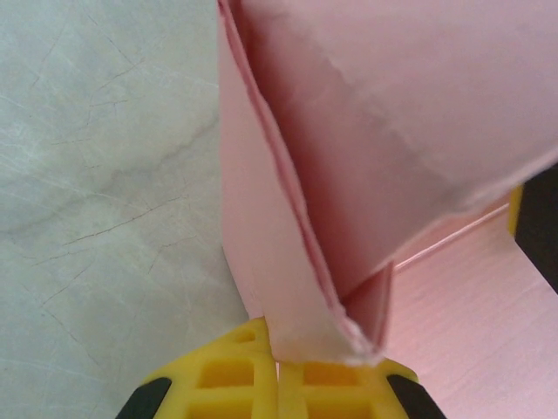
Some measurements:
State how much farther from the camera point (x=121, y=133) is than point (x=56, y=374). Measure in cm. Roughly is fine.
2

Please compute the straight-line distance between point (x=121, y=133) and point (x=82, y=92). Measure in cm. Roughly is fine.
2

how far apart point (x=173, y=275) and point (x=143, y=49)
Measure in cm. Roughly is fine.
9

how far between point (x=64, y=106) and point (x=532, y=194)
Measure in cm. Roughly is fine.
17

